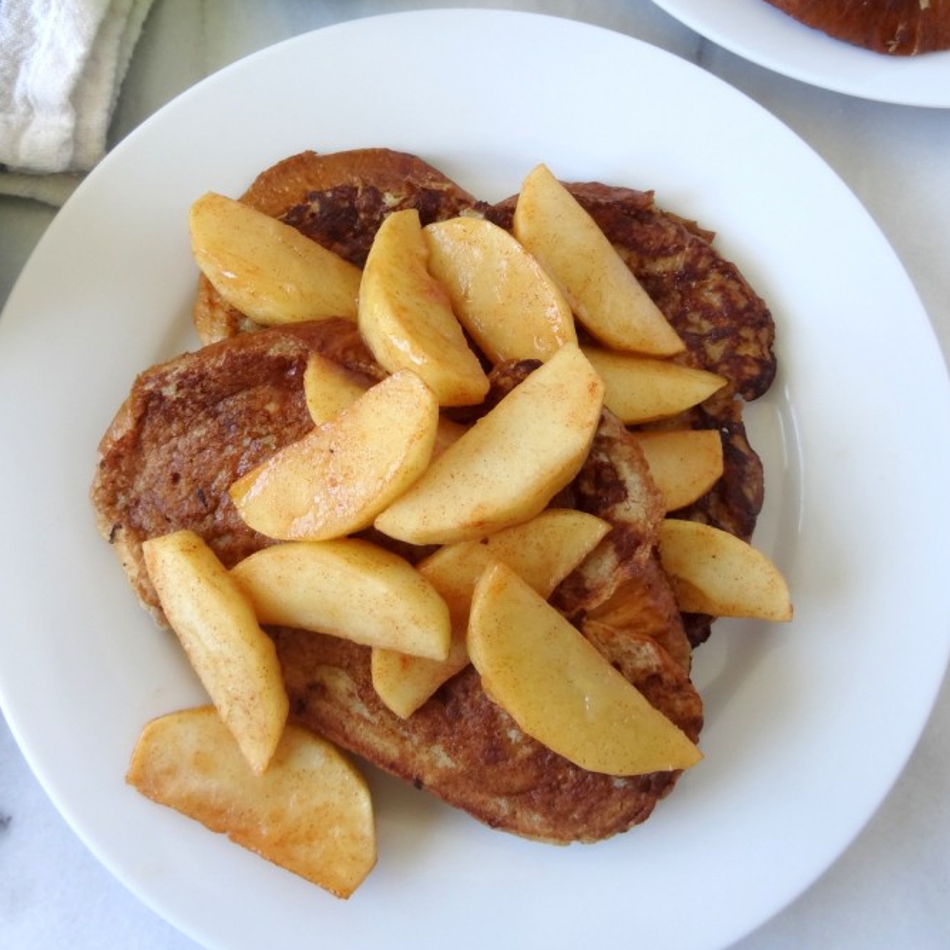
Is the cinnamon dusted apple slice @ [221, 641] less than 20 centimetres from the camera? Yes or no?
No

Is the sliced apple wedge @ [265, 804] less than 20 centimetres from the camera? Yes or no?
No

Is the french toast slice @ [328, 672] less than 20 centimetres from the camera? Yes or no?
No

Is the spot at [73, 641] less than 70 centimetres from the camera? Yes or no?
Yes

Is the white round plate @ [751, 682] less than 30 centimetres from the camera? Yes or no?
No

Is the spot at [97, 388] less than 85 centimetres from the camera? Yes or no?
Yes

